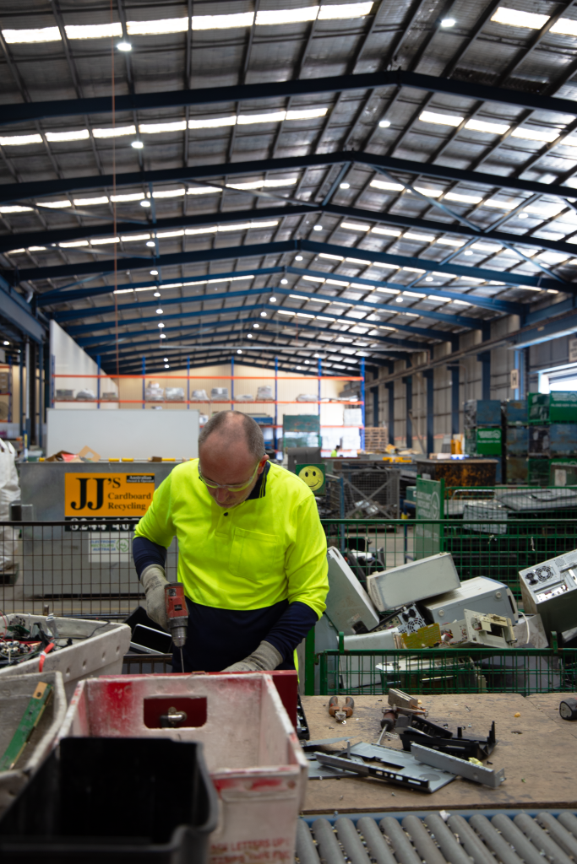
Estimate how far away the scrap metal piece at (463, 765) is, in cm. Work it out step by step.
Edge pixels: (411, 753), (504, 780)
Actual span ≈ 30.4 cm
Span in pixels = sqrt((504 - 411)^2 + (780 - 753)^2) = 97 px
Focal length ≈ 620 px
Depth = focal length * actual span / span in pixels = 620 * 30.4 / 97 = 194.3 cm
